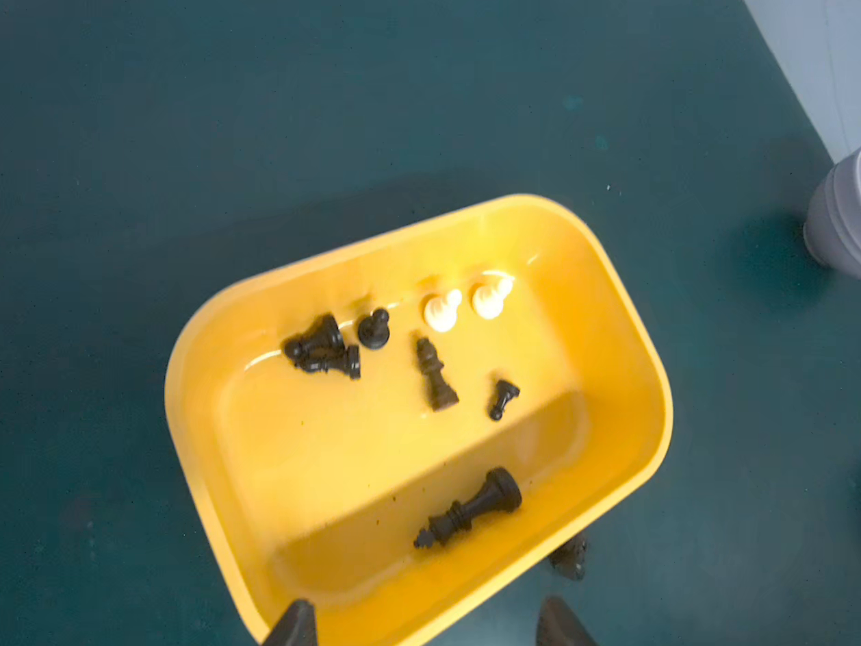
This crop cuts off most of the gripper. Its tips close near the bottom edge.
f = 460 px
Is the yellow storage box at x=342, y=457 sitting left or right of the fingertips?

left

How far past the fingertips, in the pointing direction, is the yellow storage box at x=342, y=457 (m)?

0.147 m

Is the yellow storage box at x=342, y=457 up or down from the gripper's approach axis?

down

